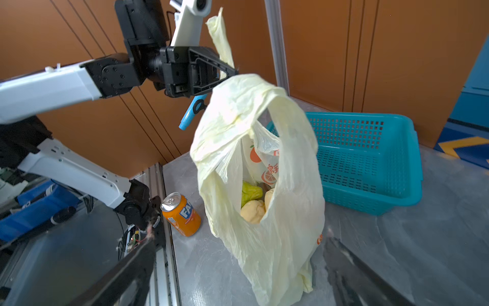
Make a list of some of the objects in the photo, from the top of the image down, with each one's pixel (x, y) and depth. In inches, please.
- teal plastic basket: [370, 163], 18.8 in
- orange soda can: [175, 207], 16.6 in

